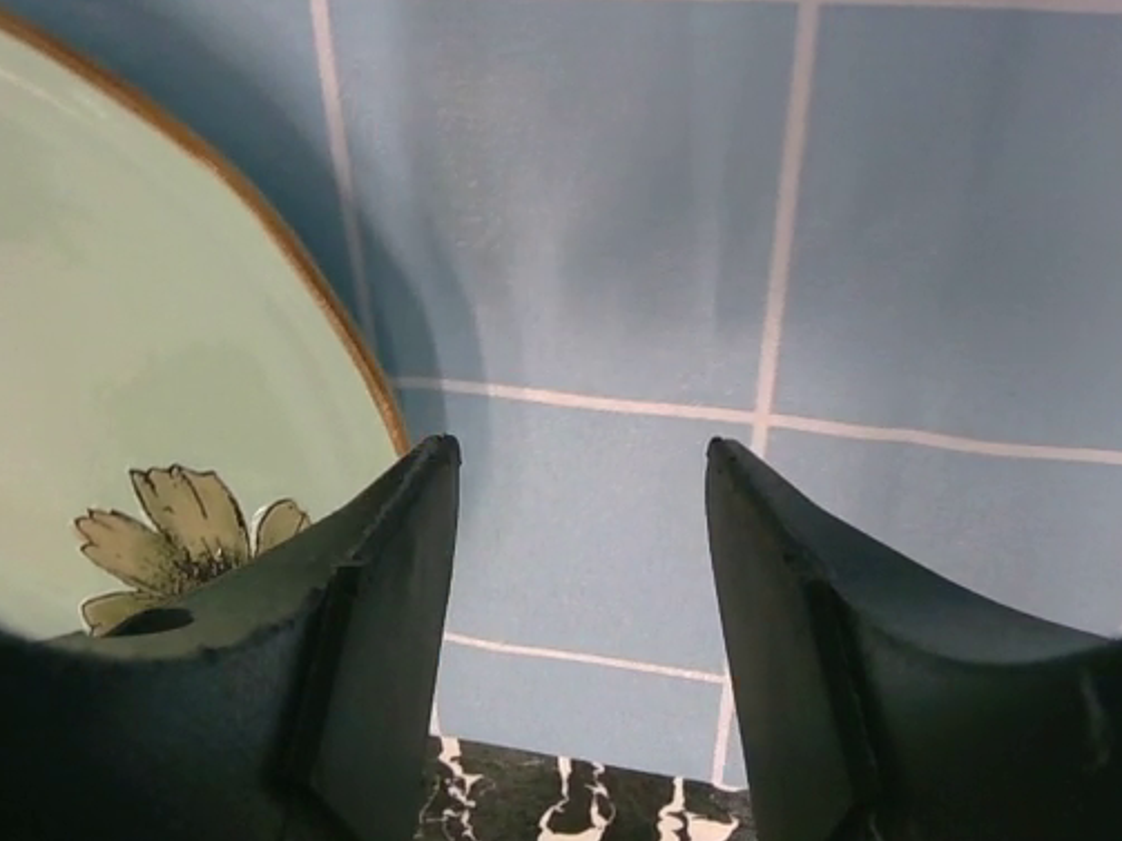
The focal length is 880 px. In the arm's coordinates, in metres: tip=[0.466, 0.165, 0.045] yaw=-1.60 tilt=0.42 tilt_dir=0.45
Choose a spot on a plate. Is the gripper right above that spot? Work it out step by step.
Plate: at (126, 391)
Going straight down, the gripper lands at: (612, 365)
Offset right in the image: about -0.117 m
Offset up in the image: about -0.019 m
Image right, in the arm's axes = (cos(yaw), sin(yaw)) = (cos(-1.60), sin(-1.60)) = (-0.029, -1.000)
Image up, in the arm's axes = (-sin(yaw), cos(yaw)) = (1.000, -0.029)
Move = offset right * image right + offset up * image up = -0.117 * (-0.029, -1.000) + (-0.019) * (1.000, -0.029) = (-0.016, 0.118) m
Target = tip + move = (0.466, 0.165) + (-0.016, 0.118) = (0.450, 0.283) m
Length of the move = sqrt((-0.016)^2 + 0.118^2) = 0.119 m
Lined up (within 0.02 m)? 0.119 >= 0.02, so no
